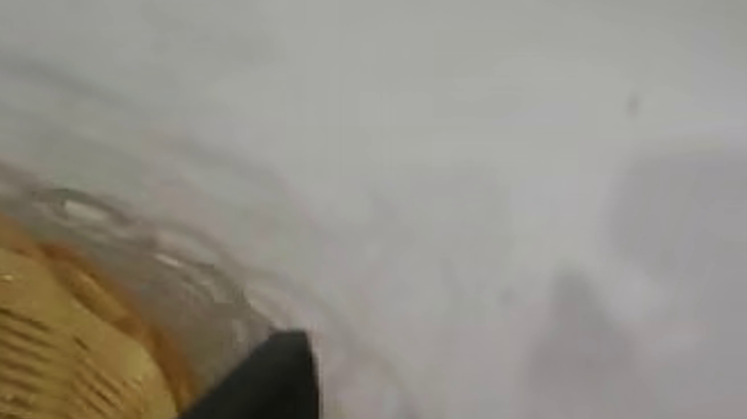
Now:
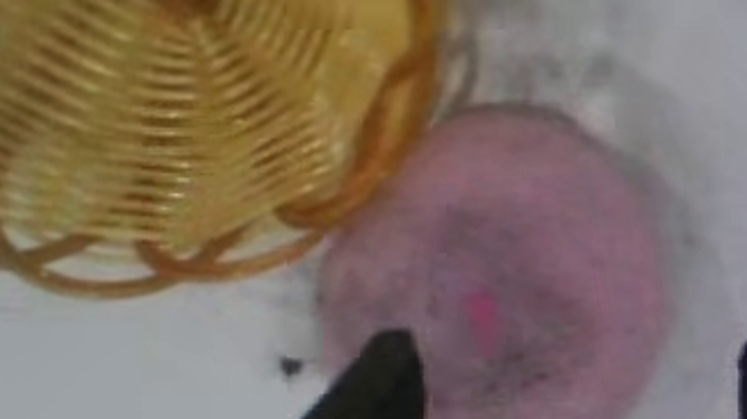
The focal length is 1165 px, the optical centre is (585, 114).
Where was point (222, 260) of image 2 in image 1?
out of view
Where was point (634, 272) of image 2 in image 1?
out of view
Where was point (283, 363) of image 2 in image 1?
out of view
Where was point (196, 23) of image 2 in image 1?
out of view
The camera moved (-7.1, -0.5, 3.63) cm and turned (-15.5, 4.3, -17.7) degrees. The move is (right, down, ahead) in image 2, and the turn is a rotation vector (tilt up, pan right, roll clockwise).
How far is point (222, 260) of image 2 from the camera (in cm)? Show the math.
Same point in image 1: out of view, so can't triangulate
Depth by eye ≈ 20.8 cm
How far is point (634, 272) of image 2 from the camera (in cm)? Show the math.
Same point in image 1: out of view, so can't triangulate
Depth by eye ≈ 20.4 cm
